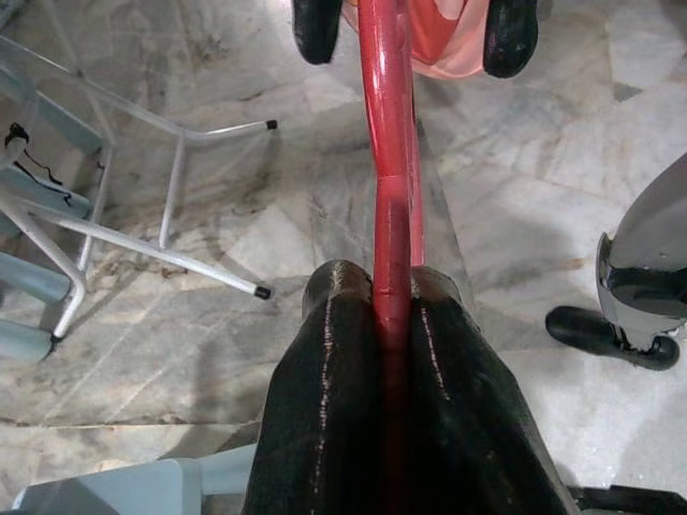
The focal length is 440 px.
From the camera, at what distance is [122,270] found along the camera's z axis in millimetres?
1112

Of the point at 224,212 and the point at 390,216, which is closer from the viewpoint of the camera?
the point at 390,216

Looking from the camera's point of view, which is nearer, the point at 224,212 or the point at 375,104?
the point at 375,104

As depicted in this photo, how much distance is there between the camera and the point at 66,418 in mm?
977

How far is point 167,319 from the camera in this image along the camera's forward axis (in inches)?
39.67

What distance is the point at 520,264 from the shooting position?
2.714 ft

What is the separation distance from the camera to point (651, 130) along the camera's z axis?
34.21 inches

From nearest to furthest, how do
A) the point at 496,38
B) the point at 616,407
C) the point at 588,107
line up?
the point at 496,38 → the point at 616,407 → the point at 588,107

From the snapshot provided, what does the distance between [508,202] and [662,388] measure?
421 mm

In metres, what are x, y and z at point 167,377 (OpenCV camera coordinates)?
(-0.391, 0.262, 0.944)

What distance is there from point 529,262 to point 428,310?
0.83 m

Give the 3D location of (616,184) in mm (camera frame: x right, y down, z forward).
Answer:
(536, -147, 844)

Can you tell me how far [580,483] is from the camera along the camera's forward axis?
645 mm

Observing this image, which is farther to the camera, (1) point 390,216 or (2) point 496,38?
(2) point 496,38

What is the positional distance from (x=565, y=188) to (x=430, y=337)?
0.92 m

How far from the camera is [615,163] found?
0.86 metres

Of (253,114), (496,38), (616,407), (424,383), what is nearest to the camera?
(424,383)

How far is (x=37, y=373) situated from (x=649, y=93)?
1.55 metres

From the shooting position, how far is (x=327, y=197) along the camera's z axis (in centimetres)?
101.7

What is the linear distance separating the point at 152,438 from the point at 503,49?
3.247ft

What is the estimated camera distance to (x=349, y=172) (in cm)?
103.1

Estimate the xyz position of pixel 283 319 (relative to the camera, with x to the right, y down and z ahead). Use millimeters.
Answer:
(-132, 130, 920)

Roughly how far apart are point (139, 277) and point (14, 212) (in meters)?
0.40
